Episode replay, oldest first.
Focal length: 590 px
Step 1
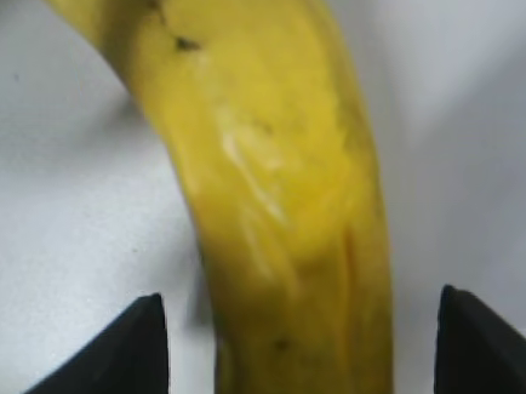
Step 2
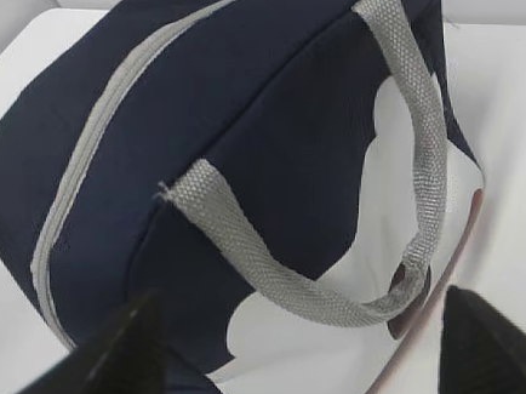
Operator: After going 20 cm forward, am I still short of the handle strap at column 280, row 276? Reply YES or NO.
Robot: NO
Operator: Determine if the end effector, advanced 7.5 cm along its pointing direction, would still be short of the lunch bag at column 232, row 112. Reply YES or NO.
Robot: YES
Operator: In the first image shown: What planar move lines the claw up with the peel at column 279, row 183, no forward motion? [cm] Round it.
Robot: The planar move that aligns the end effector with the peel at column 279, row 183 is 0 cm left and 4 cm up.
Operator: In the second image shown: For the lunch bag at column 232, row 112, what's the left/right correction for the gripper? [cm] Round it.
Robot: The TCP must translate sideways to align with the lunch bag at column 232, row 112, by 2 cm left.
